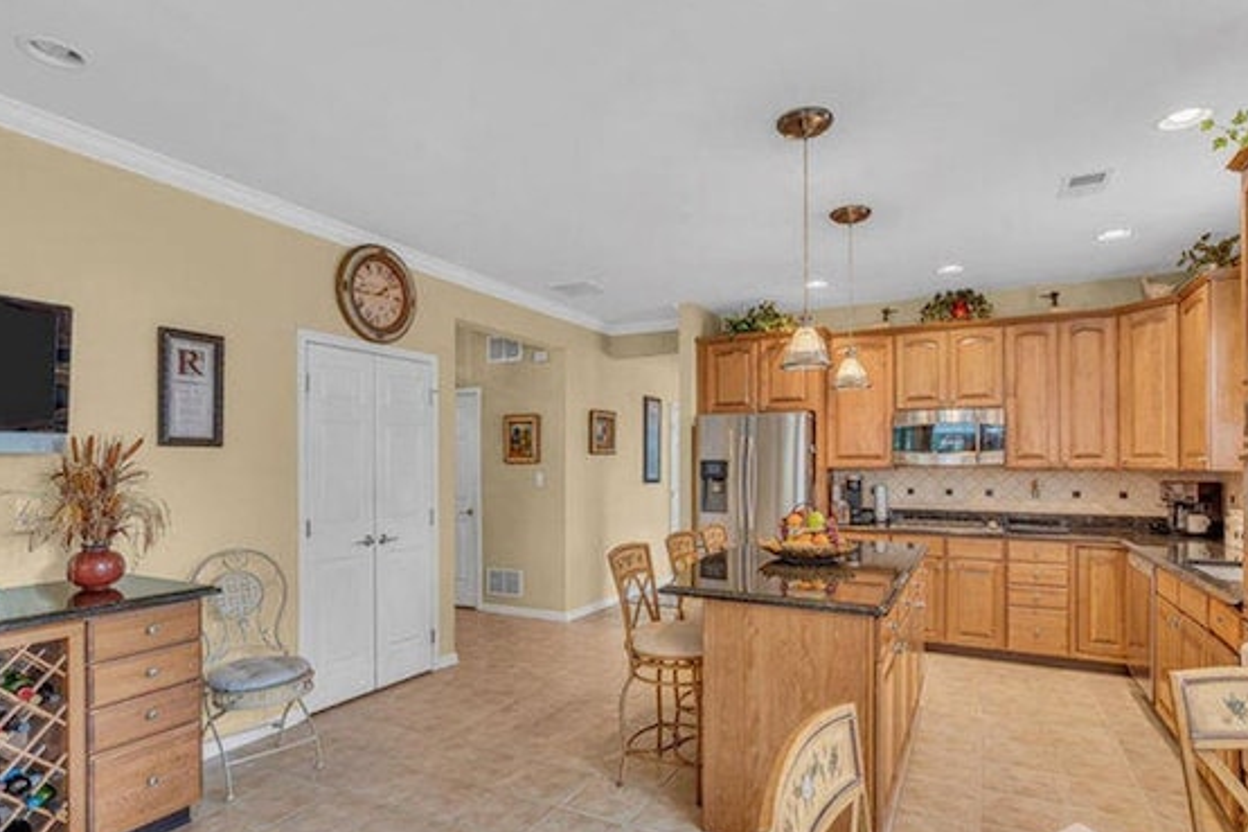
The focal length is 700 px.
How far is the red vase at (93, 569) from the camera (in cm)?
250.0
